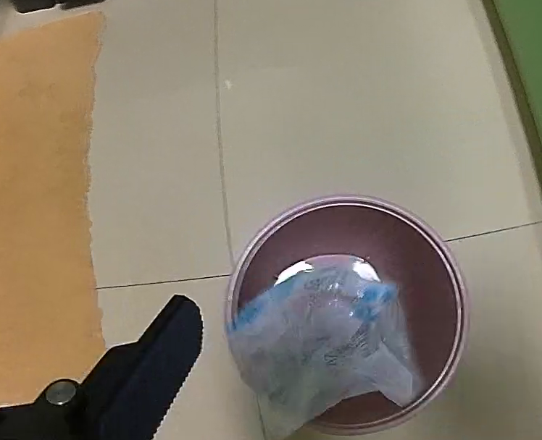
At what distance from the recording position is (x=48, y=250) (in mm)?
600

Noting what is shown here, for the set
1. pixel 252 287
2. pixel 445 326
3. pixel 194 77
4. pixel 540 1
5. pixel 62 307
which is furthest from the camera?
pixel 194 77

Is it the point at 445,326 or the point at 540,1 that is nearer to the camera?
the point at 445,326

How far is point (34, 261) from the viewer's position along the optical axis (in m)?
0.598

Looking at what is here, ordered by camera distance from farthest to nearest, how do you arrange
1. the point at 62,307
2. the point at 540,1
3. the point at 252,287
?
1. the point at 62,307
2. the point at 540,1
3. the point at 252,287

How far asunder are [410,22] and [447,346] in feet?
1.710

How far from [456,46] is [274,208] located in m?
0.390

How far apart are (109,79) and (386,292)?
20.27 inches

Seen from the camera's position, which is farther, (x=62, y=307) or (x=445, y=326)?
(x=62, y=307)

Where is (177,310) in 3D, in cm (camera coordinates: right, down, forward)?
(-2.4, 2.3, 11.0)

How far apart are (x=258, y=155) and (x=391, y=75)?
23.4 centimetres

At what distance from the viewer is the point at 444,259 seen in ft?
1.217

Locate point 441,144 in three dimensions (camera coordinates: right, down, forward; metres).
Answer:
(0.244, -0.109, 0.601)

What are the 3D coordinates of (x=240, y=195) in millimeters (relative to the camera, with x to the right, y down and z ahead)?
(-42, -32, 602)

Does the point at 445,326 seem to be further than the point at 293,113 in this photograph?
No

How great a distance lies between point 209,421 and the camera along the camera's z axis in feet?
1.793

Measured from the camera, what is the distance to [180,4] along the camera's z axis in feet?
2.202

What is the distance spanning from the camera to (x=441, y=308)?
1.297ft

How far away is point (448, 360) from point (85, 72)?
0.653 meters

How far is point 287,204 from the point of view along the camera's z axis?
1.957 feet

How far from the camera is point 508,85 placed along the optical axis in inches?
24.23

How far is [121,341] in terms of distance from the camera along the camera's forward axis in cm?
57.3

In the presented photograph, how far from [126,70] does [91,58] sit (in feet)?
0.246
